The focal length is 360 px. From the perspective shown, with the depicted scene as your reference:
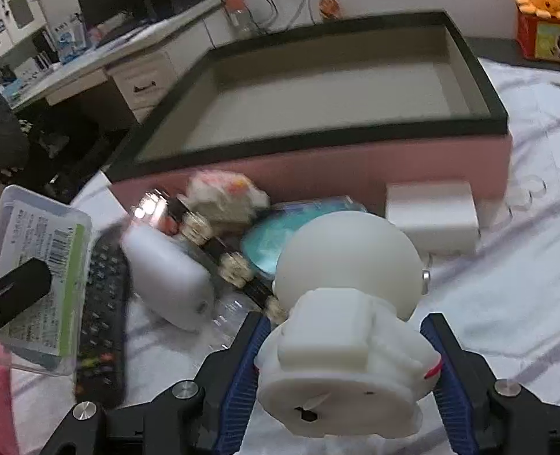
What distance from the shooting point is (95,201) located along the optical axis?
344mm

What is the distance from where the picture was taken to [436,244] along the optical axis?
0.18 metres

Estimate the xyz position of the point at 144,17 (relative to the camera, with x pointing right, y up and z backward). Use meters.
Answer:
(-0.643, 0.913, -1.306)

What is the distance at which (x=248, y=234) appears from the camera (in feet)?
0.66

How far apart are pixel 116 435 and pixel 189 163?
0.606 ft

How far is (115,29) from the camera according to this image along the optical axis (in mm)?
1499

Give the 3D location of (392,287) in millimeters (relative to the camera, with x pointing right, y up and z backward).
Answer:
(31, -17, -94)

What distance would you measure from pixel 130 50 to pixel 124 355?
1.16 m

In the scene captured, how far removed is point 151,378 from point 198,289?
0.06m

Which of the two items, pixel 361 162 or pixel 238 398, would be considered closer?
pixel 238 398

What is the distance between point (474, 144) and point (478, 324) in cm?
9.6

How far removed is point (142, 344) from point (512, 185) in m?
0.26

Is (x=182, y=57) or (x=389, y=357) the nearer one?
(x=389, y=357)

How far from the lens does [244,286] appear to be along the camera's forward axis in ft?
0.60

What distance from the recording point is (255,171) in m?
0.22

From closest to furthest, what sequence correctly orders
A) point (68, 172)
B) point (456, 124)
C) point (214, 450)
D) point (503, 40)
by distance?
1. point (214, 450)
2. point (456, 124)
3. point (503, 40)
4. point (68, 172)

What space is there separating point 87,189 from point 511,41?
1363 millimetres

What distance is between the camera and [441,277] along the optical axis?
17.1 centimetres

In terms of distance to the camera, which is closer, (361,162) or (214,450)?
(214,450)

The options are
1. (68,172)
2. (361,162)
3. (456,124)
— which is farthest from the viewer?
(68,172)

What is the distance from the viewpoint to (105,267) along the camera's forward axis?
9.80 inches

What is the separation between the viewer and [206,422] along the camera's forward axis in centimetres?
7.1

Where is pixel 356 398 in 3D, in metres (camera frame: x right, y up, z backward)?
(0.017, -0.040, -0.075)
